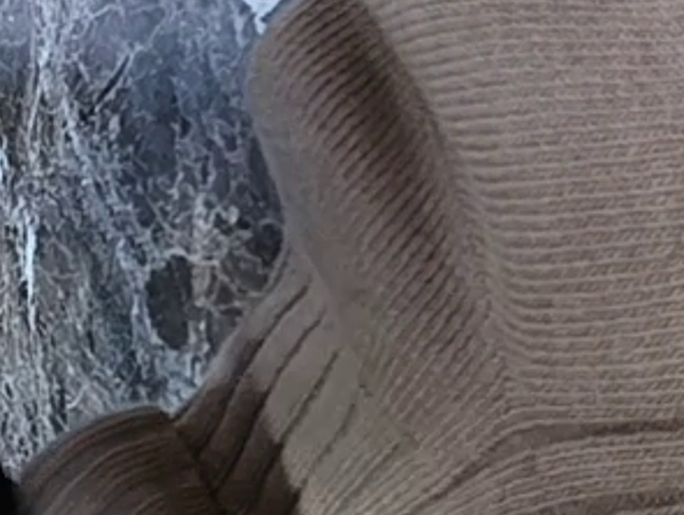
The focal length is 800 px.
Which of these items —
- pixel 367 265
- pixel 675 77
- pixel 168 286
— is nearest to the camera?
pixel 675 77

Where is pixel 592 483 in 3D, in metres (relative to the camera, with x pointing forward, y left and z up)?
(0.061, -0.021, -0.018)

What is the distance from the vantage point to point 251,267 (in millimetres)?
111

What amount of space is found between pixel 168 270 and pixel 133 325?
1.8 centimetres

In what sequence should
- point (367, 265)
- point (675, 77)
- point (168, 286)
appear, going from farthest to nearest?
point (168, 286)
point (367, 265)
point (675, 77)

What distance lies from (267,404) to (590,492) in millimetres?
42

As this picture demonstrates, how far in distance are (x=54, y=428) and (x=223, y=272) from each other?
3.44 inches

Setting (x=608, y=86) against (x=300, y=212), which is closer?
(x=608, y=86)

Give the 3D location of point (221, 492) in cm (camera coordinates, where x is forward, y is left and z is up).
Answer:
(9.2, 1.4, -2.8)

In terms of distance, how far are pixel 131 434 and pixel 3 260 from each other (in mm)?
139

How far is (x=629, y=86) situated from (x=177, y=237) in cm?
8.6

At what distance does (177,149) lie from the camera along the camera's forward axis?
12.8cm

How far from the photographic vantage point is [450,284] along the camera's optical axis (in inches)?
2.86

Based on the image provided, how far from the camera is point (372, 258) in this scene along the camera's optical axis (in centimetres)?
7.8

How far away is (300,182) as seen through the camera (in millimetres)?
83

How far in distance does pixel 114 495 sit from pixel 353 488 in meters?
0.029

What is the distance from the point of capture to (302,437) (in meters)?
0.087

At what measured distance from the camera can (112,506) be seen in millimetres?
87

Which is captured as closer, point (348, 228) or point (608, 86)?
point (608, 86)

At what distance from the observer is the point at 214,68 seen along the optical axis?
11.8cm

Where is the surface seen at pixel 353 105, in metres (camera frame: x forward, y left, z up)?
(0.077, -0.001, 0.015)

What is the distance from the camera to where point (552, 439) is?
2.53 inches

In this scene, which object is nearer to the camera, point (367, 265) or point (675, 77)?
point (675, 77)
